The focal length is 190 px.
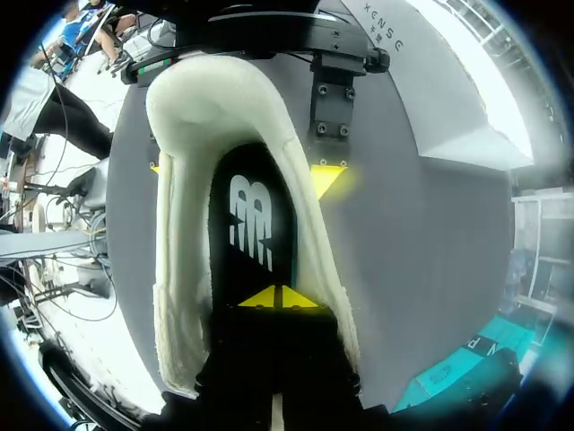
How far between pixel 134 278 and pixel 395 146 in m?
0.309

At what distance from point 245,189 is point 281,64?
152mm

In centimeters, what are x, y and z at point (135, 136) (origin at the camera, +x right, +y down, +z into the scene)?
(-16.5, -9.0, 15.4)

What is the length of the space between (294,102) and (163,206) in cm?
14.7

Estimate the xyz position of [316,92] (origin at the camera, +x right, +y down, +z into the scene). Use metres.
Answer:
(0.017, -0.060, 0.076)

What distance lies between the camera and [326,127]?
85 mm

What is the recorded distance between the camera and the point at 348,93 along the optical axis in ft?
0.246

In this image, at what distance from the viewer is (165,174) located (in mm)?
72

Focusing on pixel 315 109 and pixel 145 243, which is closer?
pixel 315 109

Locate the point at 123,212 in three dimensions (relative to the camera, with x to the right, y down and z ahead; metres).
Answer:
(-0.172, -0.005, 0.153)

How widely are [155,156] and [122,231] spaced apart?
12.8 cm

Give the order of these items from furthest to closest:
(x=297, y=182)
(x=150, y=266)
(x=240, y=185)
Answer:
1. (x=150, y=266)
2. (x=240, y=185)
3. (x=297, y=182)

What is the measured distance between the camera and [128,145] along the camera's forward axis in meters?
0.154

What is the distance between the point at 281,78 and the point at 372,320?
0.858ft

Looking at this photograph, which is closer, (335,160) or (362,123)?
(335,160)

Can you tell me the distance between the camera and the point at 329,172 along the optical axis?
98mm

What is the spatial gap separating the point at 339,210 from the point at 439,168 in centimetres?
14.3

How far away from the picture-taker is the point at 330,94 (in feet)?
0.250

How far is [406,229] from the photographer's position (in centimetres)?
15.5

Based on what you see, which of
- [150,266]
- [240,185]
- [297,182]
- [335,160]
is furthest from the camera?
[150,266]

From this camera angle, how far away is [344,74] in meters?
0.067

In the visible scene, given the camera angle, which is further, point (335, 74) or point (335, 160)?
point (335, 160)

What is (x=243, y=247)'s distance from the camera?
0.414 feet
